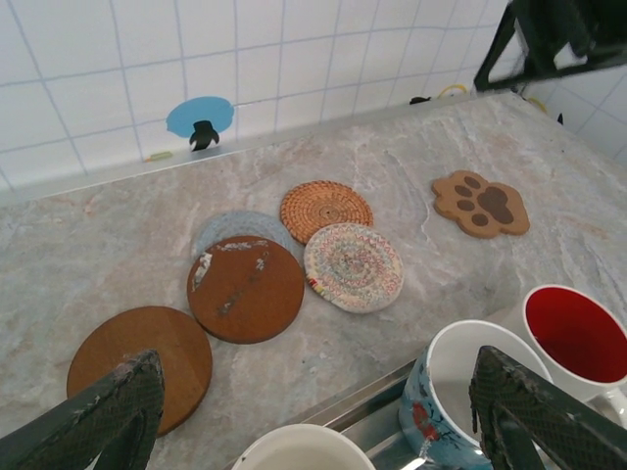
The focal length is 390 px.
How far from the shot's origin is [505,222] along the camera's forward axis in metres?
0.47

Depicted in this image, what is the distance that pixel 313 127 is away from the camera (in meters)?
0.59

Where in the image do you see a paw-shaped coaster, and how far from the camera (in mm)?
(482, 203), 487 mm

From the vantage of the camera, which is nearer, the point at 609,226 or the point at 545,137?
the point at 609,226

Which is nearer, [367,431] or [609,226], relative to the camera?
[367,431]

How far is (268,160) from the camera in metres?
0.51

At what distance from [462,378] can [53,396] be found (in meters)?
0.32

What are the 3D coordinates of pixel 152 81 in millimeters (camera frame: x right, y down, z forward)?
(-185, -180, 441)

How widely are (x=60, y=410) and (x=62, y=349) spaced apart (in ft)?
1.02

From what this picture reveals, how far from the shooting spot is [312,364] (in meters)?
0.33

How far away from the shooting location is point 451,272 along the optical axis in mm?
417

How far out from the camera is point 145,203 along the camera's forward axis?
43.4cm

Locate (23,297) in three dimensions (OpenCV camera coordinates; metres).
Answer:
(-0.263, 0.055, 0.344)

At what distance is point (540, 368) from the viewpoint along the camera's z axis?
0.793 ft

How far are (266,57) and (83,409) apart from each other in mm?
496

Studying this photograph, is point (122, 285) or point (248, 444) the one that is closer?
point (248, 444)

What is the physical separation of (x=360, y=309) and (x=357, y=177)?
0.20 m

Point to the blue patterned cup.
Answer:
(460,393)

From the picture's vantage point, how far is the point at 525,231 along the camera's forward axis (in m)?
0.47
